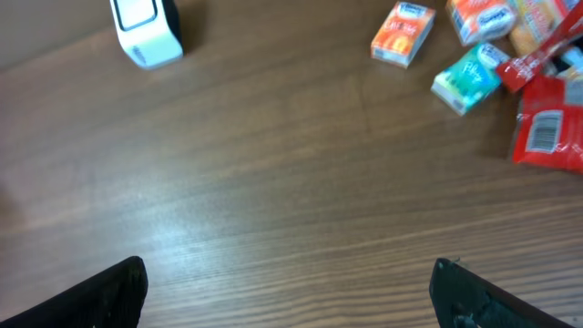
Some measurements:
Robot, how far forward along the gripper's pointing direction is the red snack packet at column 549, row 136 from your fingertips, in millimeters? 194mm.
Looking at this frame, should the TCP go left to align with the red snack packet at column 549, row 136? No.
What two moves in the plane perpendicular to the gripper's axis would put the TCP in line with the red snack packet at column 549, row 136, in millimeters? 247mm to the right, 21mm down.
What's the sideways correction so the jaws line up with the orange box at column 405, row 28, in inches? 5.7in to the right.
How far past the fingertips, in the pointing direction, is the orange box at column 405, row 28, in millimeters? 335mm.
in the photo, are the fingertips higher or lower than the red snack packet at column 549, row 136 Lower.
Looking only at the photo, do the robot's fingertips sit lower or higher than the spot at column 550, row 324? Higher.
